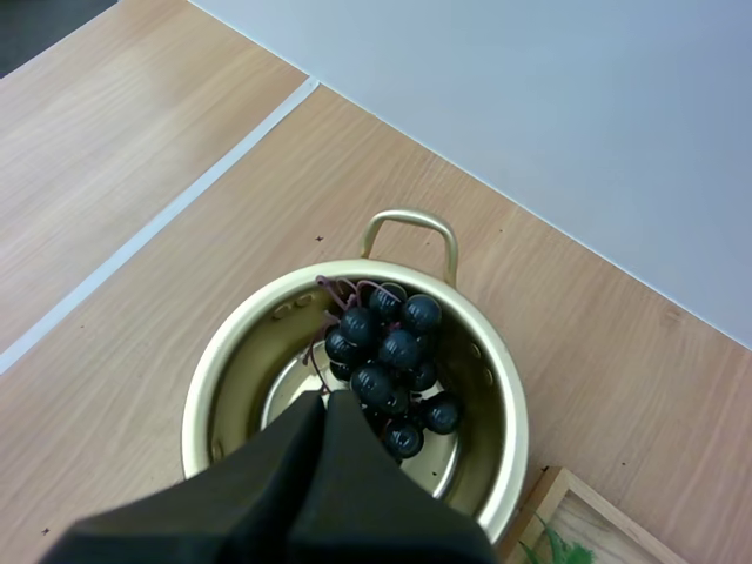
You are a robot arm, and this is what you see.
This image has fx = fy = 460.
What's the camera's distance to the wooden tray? Approx. 0.260 m.
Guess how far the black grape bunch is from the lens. Approx. 0.234 m.
